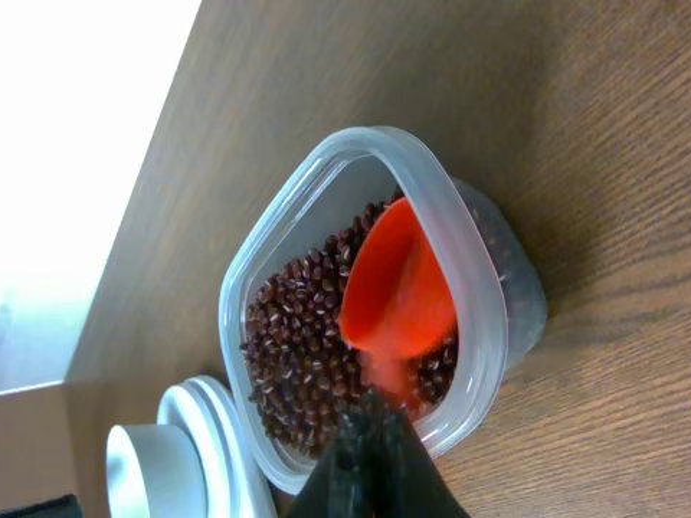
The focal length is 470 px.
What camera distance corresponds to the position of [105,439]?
819 mm

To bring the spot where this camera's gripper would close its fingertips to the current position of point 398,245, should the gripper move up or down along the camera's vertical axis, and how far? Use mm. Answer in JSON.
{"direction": "up", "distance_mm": 40}

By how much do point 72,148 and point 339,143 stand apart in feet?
1.622

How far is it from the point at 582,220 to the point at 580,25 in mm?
75

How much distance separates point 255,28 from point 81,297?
0.647m

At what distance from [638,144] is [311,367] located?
0.523 feet

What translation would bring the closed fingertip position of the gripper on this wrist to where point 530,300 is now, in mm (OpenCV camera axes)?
(63, -19, 77)

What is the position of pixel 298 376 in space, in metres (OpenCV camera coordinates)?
(-0.021, 0.054, 0.217)

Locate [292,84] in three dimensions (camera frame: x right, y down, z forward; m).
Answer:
(-0.036, -0.123, 0.331)

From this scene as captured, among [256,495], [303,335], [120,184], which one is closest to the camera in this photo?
[303,335]

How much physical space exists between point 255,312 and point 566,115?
0.171 m

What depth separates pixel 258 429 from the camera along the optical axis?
23.2 cm

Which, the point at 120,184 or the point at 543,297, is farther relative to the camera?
the point at 120,184

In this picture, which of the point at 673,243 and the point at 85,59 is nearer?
the point at 673,243

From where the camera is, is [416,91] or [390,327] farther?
[416,91]

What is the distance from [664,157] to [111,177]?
2.018 feet

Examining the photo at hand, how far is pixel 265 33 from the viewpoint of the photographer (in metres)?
0.358

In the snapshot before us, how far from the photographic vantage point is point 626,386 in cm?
16.3

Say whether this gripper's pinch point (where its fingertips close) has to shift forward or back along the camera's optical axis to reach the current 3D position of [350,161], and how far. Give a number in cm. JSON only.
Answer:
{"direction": "forward", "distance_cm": 8.6}

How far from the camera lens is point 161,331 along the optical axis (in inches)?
22.60

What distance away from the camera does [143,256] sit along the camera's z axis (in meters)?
0.620

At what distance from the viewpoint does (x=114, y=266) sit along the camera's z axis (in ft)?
2.409

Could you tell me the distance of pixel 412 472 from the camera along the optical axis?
0.213 ft

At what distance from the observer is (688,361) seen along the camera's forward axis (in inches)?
5.81

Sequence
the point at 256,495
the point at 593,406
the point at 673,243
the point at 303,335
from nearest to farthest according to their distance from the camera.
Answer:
the point at 673,243 → the point at 593,406 → the point at 303,335 → the point at 256,495

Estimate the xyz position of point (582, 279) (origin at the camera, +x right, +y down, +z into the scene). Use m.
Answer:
(0.092, 0.008, 0.175)

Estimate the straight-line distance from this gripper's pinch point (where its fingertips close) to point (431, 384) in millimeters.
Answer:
80
